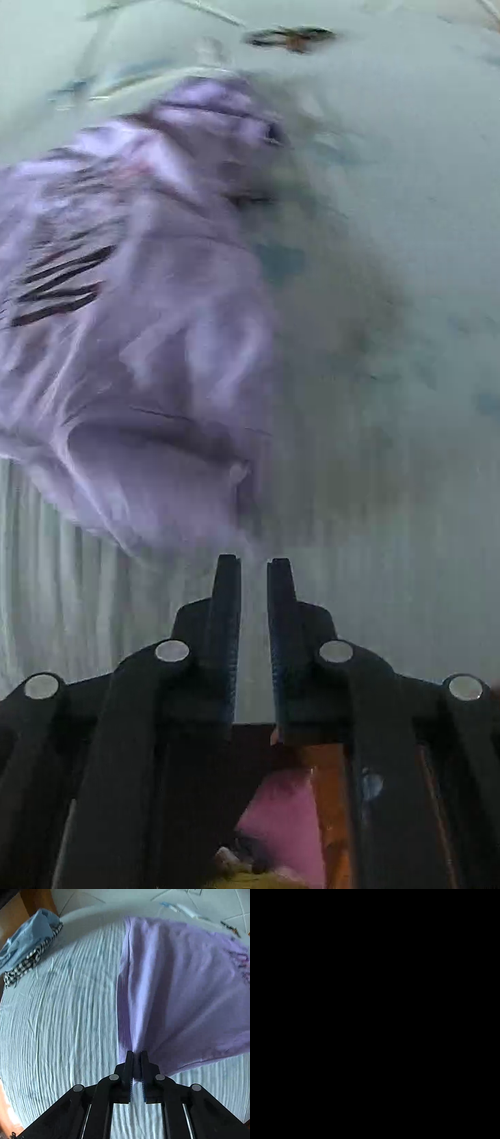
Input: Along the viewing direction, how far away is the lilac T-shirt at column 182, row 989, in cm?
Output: The lilac T-shirt at column 182, row 989 lies at roughly 16cm from the camera.
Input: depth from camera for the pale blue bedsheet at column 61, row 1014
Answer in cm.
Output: The pale blue bedsheet at column 61, row 1014 sits 17cm from the camera.
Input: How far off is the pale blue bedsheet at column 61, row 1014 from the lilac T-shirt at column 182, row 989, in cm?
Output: The straight-line distance between the lilac T-shirt at column 182, row 989 and the pale blue bedsheet at column 61, row 1014 is 19cm.
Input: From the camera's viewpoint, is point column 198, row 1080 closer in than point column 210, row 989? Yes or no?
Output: Yes.
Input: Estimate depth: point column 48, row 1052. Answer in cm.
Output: The camera is separated from point column 48, row 1052 by 15cm.
